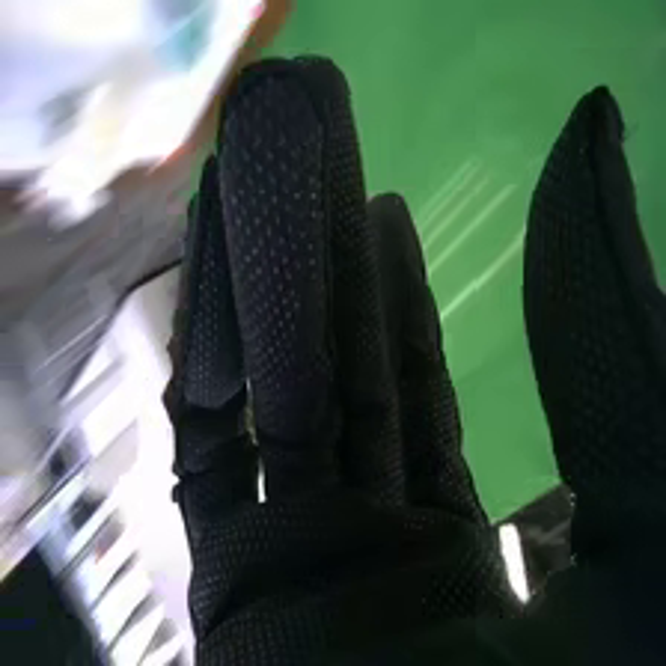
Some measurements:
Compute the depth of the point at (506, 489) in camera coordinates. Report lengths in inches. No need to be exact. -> 51in
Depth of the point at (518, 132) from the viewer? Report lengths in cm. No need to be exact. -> 107cm
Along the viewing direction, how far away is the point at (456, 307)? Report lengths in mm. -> 1218mm
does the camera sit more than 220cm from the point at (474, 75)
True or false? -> false
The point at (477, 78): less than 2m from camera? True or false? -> true
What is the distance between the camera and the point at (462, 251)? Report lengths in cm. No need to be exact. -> 118cm
